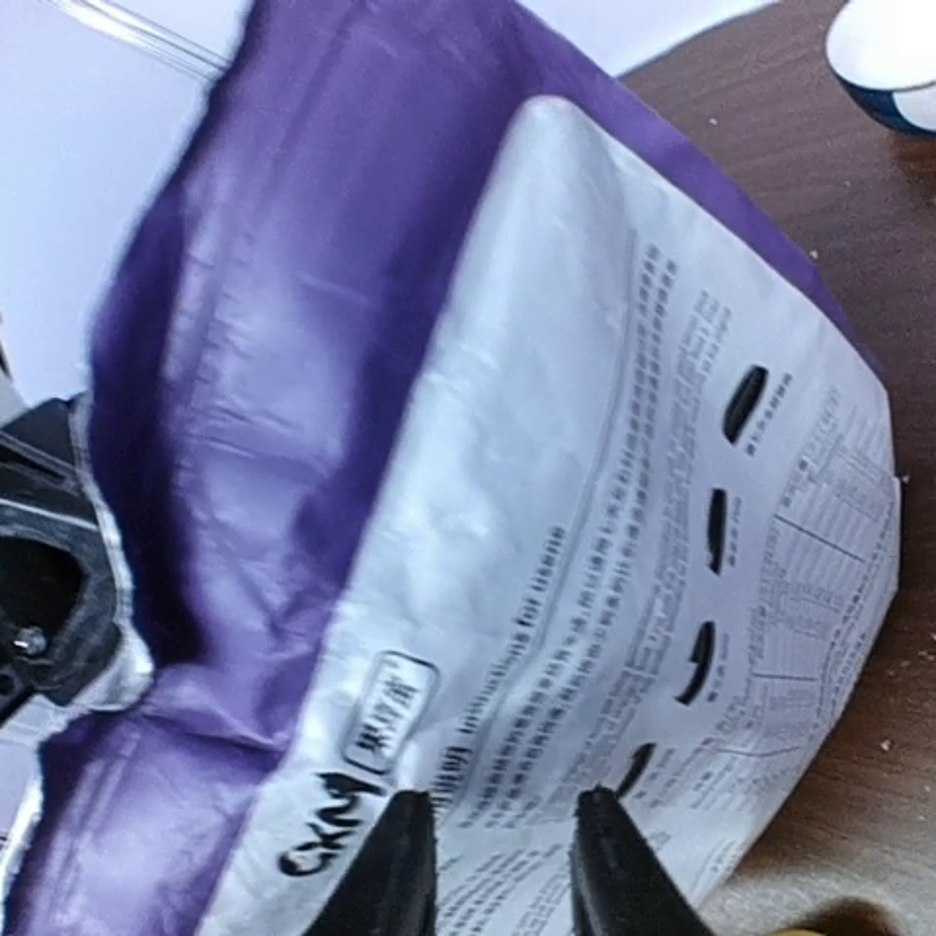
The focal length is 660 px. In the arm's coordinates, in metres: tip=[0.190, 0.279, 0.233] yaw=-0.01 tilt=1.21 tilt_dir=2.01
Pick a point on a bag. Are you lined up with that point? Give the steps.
Bag: at (490, 433)
Going straight down, the gripper lands at: (912, 788)
Offset right in the image ~ 0.021 m (as if seen from straight overhead; perspective puts the point's pixel left of the landing spot)
Offset up in the image ~ 0.051 m
Image right, in the arm's axes = (cos(yaw), sin(yaw)) = (cos(-0.01), sin(-0.01)) = (1.000, -0.010)
Image up, in the arm's axes = (-sin(yaw), cos(yaw)) = (0.010, 1.000)
Move = offset right * image right + offset up * image up = 0.021 * (1.000, -0.010) + 0.051 * (0.010, 1.000) = (0.022, 0.051) m
Goal = tip + move = (0.190, 0.279) + (0.022, 0.051) = (0.212, 0.330) m
Length of the move = sqrt(0.022**2 + 0.051**2) = 0.056 m
Lined up (within 0.02 m)? 0.056 >= 0.02, so no
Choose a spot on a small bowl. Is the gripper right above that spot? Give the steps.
Small bowl: at (927, 67)
Going straight down, the gripper lands at: (912, 788)
Offset right in the image ~ 0.157 m
Offset up in the image ~ 0.301 m
Image right, in the arm's axes = (cos(yaw), sin(yaw)) = (cos(-0.01), sin(-0.01)) = (1.000, -0.010)
Image up, in the arm's axes = (-sin(yaw), cos(yaw)) = (0.010, 1.000)
Move = offset right * image right + offset up * image up = 0.157 * (1.000, -0.010) + 0.301 * (0.010, 1.000) = (0.160, 0.299) m
Goal = tip + move = (0.190, 0.279) + (0.160, 0.299) = (0.350, 0.578) m
Length of the move = sqrt(0.160**2 + 0.299**2) = 0.339 m
Lined up (within 0.02 m)? 0.339 >= 0.02, so no
